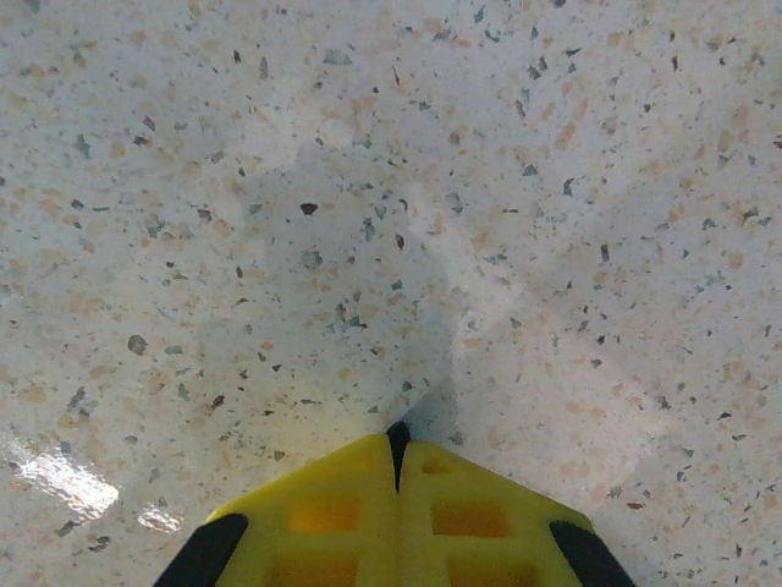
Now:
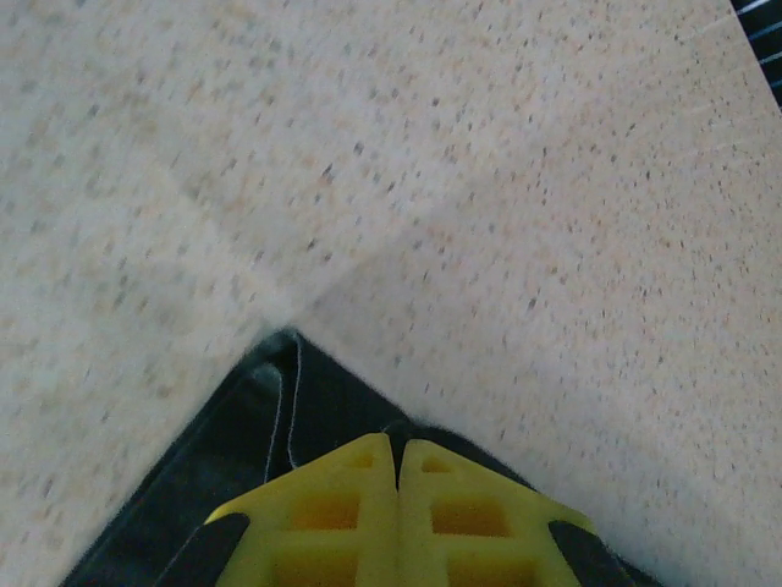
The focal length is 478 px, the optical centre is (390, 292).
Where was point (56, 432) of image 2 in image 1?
out of view
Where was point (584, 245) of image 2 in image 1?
[700, 430]
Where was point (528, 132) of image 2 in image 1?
[560, 220]
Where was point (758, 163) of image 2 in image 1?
out of view
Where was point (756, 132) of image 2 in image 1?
out of view
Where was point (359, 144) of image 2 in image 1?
[138, 336]
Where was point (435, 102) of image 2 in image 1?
[308, 207]
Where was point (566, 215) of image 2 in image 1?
[655, 379]
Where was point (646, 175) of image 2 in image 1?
out of view
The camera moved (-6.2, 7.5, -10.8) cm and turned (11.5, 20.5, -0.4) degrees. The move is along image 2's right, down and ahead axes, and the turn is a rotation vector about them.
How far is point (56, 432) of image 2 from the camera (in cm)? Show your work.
Same point in image 1: out of view, so can't triangulate
Estimated depth ~ 12.7 cm
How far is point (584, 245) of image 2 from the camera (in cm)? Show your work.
Same point in image 1: (700, 430)
Lens distortion: small
With the camera's turn undone = (700, 430) rotated by (-11.5, -20.5, 0.4) degrees = (508, 514)
Disparity in y = 514 - 245 = 269 px
Pixels from centre = 514 - 292 = 222 px
Depth = (focal length * move down - pixels from centre * move ahead) / disparity = (478 * 7.5 - 222 * (-10.8)) / 269 = (3585 - (-2397.6)) / 269 = 5982.6 / 269 = 22.2 cm
